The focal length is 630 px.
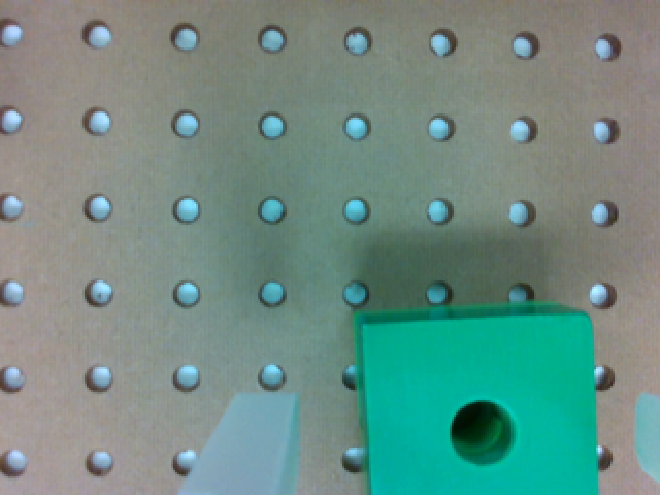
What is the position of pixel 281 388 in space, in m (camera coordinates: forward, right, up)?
(0.191, -0.015, -0.043)

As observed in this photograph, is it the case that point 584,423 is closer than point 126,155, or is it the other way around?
point 584,423

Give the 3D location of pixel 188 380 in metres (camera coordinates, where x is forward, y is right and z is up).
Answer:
(0.189, -0.043, -0.040)

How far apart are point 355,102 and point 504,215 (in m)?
0.057

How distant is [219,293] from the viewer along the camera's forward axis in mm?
189

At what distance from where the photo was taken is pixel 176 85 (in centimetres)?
18.6

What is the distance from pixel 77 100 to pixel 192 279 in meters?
0.062

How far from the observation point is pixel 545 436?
164 mm

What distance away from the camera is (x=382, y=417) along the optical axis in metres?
0.161

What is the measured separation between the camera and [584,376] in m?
0.164

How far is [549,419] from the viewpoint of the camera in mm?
164

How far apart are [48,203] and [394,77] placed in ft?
0.355

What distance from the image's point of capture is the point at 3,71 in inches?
7.25

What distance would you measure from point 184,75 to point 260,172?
0.036 meters

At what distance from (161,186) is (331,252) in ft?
0.176

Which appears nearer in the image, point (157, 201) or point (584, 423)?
point (584, 423)

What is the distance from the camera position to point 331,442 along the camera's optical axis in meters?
0.193

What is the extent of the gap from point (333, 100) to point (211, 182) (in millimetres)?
44

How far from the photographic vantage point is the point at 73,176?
0.186 metres

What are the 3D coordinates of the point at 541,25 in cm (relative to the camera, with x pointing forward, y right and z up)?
(19.2, 6.3, 6.6)
